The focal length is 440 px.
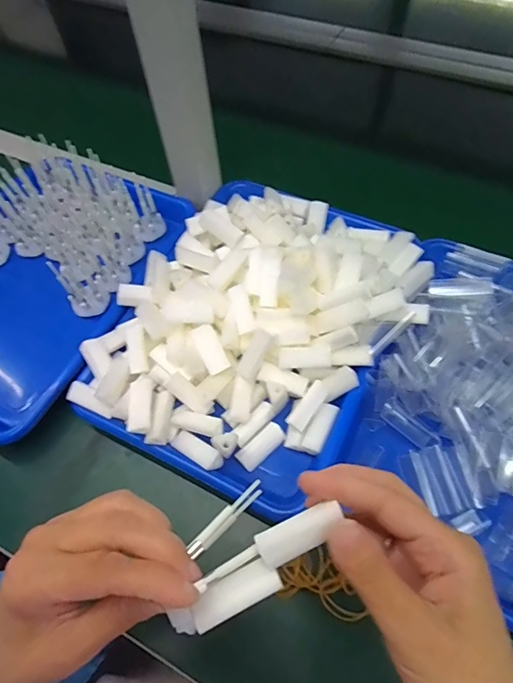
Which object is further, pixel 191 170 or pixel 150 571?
pixel 191 170

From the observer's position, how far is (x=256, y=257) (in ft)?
1.32

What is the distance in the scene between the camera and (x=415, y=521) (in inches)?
8.12

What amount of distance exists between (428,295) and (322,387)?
5.55 inches

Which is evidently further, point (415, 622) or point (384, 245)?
point (384, 245)

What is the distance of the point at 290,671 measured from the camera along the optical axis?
1.060 ft

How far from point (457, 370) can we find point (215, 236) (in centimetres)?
27.2

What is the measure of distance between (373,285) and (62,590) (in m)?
0.32

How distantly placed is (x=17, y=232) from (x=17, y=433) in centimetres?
26.4

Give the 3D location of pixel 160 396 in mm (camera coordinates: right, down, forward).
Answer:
(-85, 49, 388)

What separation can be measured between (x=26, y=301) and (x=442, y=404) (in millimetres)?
497

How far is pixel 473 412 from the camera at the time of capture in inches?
14.65

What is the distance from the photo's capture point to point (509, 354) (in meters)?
0.37

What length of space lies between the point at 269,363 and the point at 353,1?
1.51 m

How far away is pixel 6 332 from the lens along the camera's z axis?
0.55 metres

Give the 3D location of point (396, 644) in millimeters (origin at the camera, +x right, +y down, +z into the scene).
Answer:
(60, 129, 185)

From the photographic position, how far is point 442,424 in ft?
1.24

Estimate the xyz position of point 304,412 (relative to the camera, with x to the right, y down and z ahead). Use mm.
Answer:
(42, 61, 379)

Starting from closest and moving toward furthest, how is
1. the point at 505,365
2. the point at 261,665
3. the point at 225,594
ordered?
the point at 225,594, the point at 261,665, the point at 505,365

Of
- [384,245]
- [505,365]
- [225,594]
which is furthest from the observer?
[384,245]

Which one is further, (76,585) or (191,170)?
(191,170)

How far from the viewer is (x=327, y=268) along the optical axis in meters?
0.42

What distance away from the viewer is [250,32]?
0.79 m
